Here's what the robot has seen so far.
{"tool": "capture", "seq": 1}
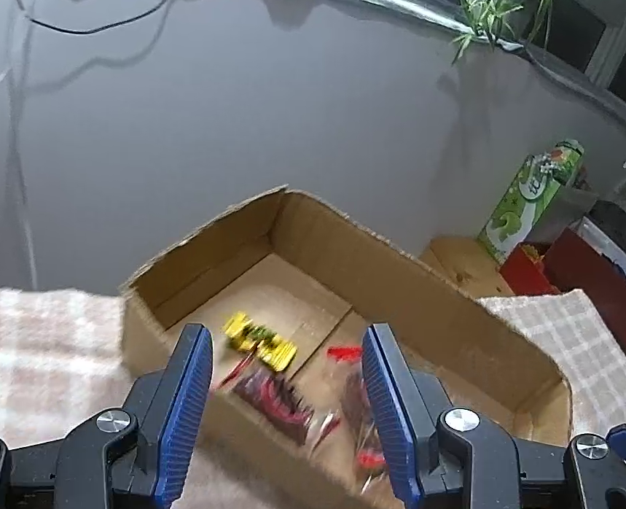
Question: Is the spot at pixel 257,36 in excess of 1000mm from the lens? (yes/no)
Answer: No.

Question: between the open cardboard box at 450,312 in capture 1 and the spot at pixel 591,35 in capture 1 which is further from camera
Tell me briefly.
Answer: That would be the spot at pixel 591,35 in capture 1.

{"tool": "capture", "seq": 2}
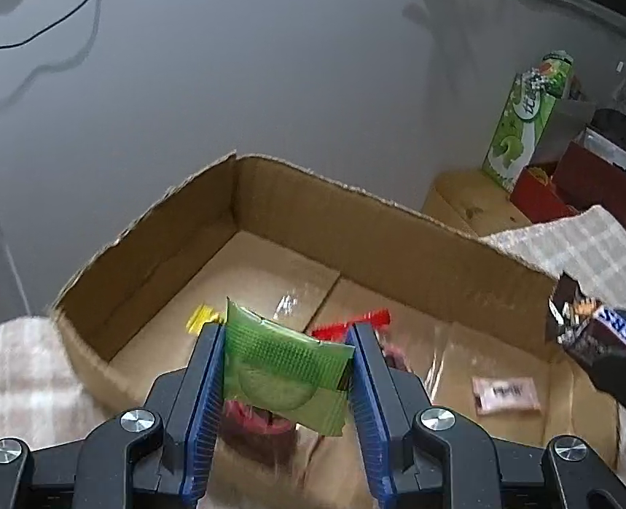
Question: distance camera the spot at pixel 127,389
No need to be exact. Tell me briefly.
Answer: About 153mm.

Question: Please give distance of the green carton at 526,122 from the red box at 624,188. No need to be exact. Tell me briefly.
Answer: Straight line: 252mm.

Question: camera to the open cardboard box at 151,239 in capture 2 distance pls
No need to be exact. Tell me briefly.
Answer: I'd say 232mm.

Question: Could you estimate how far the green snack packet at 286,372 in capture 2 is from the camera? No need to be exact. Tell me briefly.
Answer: I'd estimate 111mm.

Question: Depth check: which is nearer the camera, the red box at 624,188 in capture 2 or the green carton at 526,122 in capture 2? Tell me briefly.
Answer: The red box is nearer the lens.

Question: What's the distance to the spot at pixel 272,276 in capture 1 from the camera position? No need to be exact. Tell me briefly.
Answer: Close to 342mm.

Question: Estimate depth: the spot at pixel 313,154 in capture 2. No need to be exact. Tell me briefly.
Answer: Roughly 742mm from the viewpoint.

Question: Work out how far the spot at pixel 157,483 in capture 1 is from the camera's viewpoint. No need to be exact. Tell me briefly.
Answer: The depth is 65mm.

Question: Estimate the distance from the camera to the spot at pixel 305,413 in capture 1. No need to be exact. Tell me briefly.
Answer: I'd say 227mm.

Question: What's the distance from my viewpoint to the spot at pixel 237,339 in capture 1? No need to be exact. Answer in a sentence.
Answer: The camera is 272mm from the spot at pixel 237,339 in capture 1.

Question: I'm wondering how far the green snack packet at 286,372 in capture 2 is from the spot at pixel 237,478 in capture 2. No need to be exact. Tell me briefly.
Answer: Straight line: 88mm.

